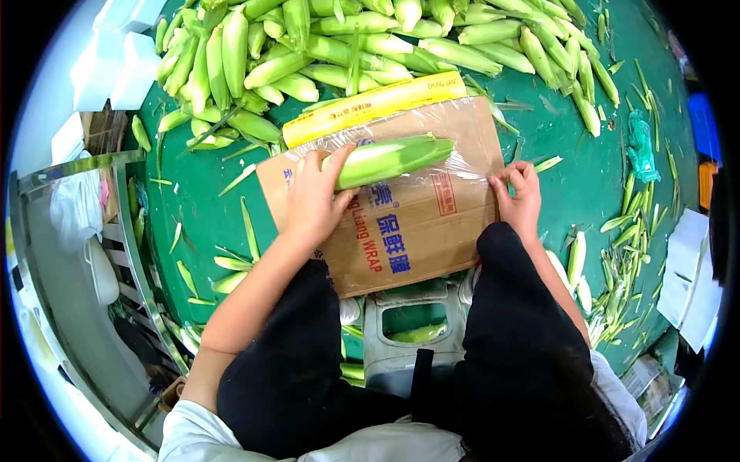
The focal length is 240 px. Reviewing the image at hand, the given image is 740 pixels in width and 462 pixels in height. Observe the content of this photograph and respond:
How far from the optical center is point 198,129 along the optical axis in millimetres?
497

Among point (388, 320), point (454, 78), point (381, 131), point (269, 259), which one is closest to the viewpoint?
point (269, 259)

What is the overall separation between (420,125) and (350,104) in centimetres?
18.9

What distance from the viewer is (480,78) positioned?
0.473 m

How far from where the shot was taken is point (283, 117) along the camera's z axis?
564 millimetres

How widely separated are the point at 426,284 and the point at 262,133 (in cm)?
61.2

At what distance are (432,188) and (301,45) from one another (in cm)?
37.6

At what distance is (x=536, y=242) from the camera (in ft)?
1.019

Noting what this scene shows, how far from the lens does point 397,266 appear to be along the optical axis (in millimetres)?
425

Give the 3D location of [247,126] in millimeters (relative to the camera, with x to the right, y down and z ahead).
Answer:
(-317, -268, 530)

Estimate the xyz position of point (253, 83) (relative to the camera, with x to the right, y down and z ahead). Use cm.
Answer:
(-26.5, -33.8, 43.4)

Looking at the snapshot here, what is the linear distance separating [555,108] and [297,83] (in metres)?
0.736

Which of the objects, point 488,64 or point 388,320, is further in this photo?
point 388,320

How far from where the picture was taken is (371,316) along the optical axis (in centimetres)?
57.3

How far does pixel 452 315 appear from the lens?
0.512m

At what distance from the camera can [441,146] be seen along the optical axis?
0.331m

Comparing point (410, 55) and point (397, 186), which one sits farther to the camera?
point (410, 55)

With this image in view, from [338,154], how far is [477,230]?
0.886 ft

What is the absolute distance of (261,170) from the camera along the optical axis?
403mm

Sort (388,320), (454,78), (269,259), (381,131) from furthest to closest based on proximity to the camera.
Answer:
(388,320) > (454,78) > (381,131) > (269,259)

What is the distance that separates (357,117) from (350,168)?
0.655 feet

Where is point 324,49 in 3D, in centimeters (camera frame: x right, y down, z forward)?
(-9.0, -38.6, 40.0)
